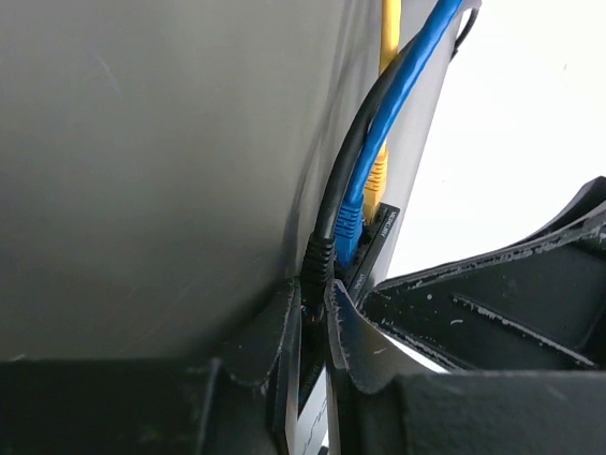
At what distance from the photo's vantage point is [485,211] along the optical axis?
1.679 ft

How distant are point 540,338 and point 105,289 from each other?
13.6 centimetres

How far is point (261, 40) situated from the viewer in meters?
0.091

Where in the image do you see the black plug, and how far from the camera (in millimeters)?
(315, 264), 147 millimeters

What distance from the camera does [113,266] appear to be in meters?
0.072

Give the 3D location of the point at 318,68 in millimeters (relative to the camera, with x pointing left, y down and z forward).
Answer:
(-4, -47, 124)

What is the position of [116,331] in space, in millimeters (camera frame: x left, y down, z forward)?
(35, 19, 78)

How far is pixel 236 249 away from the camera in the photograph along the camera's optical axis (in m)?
0.113

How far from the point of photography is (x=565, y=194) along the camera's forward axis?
471mm

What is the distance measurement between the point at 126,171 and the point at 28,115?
1.8 cm

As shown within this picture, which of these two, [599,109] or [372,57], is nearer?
[372,57]

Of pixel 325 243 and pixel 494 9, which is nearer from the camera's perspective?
pixel 325 243

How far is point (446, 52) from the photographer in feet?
1.276

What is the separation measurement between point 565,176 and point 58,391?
54.0cm

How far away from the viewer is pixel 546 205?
1.582 ft

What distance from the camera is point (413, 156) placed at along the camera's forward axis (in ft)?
1.296

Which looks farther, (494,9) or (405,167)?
(494,9)

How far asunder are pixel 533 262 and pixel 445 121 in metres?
0.390
